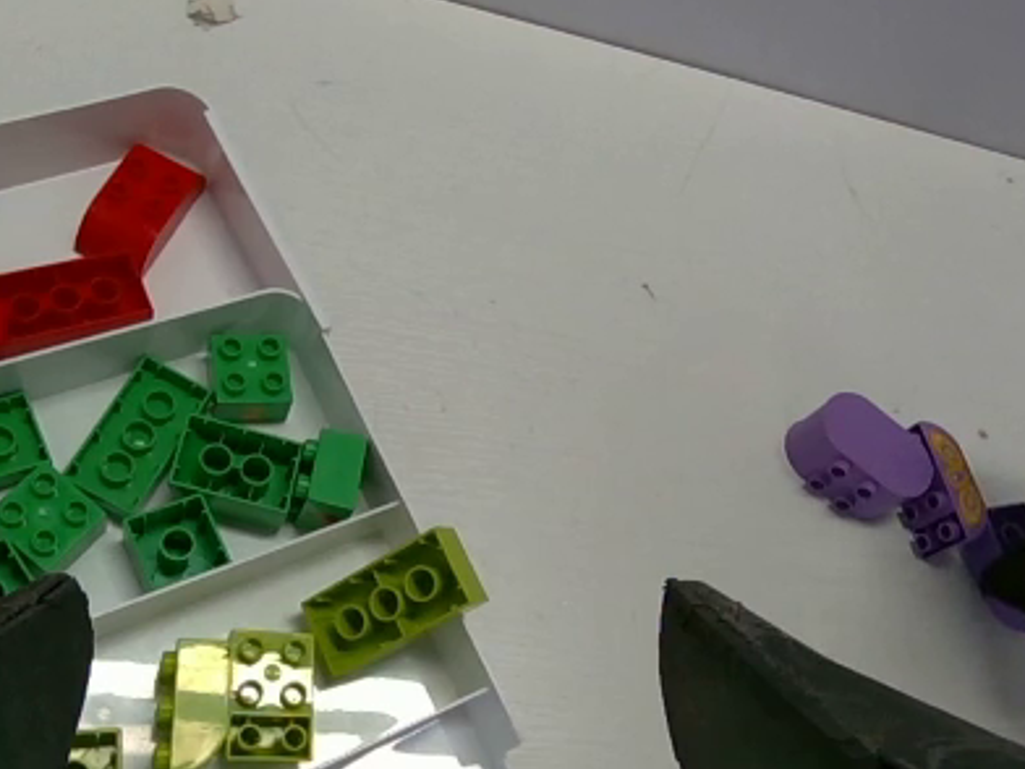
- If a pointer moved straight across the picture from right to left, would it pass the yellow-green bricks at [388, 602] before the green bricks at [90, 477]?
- Yes
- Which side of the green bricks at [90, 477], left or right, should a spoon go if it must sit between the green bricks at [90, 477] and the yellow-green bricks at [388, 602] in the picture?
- Right
